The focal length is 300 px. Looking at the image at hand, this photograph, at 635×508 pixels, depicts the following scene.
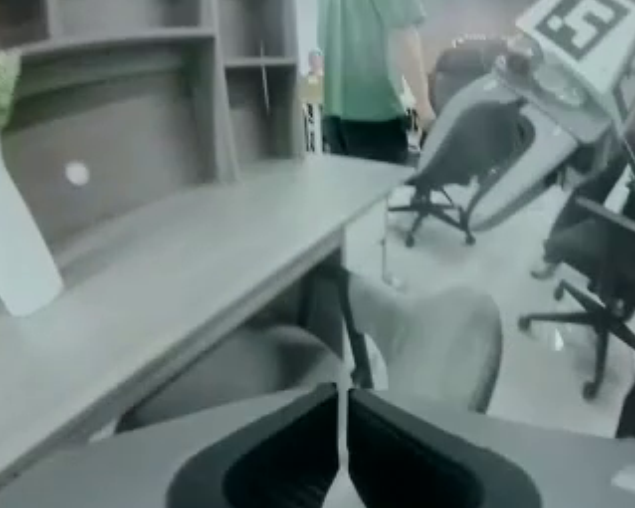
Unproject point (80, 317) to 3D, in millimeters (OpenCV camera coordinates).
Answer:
(-309, 84, 336)

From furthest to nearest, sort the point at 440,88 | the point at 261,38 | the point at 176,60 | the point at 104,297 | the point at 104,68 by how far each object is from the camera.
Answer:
the point at 440,88 > the point at 261,38 > the point at 176,60 > the point at 104,68 > the point at 104,297

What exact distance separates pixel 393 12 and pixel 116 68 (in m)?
0.869

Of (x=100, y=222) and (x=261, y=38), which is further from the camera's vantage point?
(x=261, y=38)

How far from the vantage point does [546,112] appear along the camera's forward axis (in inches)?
6.64

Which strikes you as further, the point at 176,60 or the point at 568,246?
the point at 568,246

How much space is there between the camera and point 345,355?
819mm

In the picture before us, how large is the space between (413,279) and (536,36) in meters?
1.491

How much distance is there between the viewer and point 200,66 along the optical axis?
60.7cm

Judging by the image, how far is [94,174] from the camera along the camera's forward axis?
22.21 inches

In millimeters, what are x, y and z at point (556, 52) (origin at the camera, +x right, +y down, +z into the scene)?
(164, -140, 146)

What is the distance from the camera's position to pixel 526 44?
16.5 centimetres

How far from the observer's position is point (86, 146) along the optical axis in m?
0.531

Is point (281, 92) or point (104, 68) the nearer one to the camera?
point (104, 68)

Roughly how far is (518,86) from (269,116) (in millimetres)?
805

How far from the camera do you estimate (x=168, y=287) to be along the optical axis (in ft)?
1.267

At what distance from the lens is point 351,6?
87.7cm

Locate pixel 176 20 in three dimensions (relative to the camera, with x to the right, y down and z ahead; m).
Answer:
(-0.339, -0.538, 0.559)

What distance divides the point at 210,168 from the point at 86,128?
315 millimetres

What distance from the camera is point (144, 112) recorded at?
0.602m

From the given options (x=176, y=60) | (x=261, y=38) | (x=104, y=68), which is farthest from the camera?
(x=261, y=38)

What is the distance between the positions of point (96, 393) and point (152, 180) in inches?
22.17

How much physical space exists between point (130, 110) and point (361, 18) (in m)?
0.827
